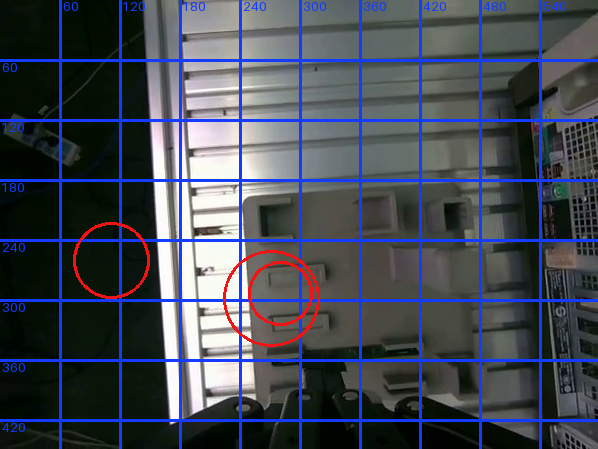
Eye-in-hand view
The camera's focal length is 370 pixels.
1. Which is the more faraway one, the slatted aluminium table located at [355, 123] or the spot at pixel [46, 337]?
The spot at pixel [46, 337], I'd say.
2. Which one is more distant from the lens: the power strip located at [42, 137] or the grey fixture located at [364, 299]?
It would be the power strip.
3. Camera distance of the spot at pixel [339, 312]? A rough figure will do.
Maybe 36cm.
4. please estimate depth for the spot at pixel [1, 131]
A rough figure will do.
Estimated at 117cm.
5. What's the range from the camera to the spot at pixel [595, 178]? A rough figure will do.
I'd estimate 29cm.
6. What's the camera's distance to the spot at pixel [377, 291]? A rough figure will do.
Roughly 36cm.
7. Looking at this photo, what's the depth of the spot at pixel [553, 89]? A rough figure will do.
The depth is 32cm.
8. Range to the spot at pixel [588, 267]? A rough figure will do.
Estimated at 30cm.
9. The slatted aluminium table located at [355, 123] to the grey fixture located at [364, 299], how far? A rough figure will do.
The distance is about 18cm.
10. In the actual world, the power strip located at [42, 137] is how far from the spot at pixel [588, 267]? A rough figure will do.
Straight line: 139cm.
